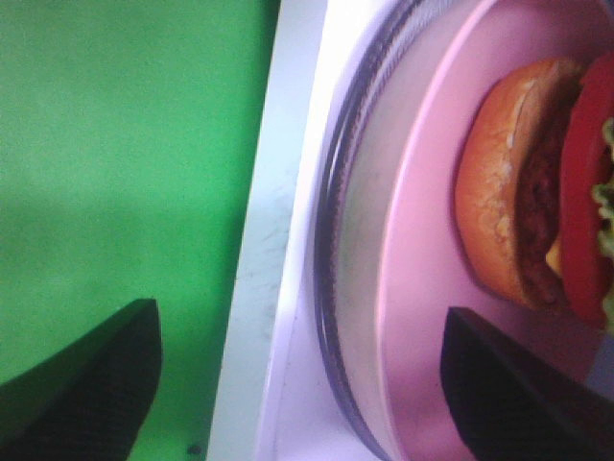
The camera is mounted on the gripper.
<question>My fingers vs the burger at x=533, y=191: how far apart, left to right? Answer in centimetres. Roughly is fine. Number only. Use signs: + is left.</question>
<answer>-8</answer>
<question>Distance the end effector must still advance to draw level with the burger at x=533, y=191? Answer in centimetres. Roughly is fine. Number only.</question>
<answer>6</answer>
